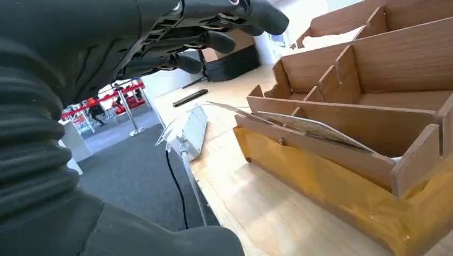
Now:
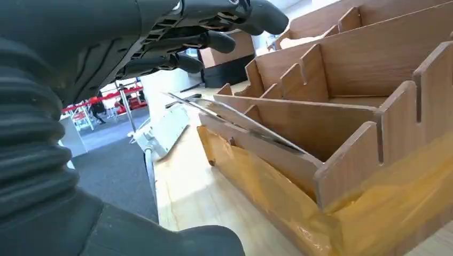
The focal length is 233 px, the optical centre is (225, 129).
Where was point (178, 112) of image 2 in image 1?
[198, 112]
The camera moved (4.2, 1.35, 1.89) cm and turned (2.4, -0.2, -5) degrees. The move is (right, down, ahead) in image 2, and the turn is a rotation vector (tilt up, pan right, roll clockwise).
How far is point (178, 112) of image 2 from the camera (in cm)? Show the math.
In image 1: (198, 112)
Lens distortion: small
With the camera's turn undone = (198, 112) rotated by (-2.4, 0.2, 5) degrees = (200, 120)
Parallax in x = 200 - 178 = 22 px
Pixels from centre = 200 - 225 = -25 px
Depth = (focal length * move right - pixels from centre * move ahead) / parallax = (233 * 4.2 - (-25) * 1.89) / 22 = (978.6 - (-47.25)) / 22 = 1025.85 / 22 = 46.6 cm
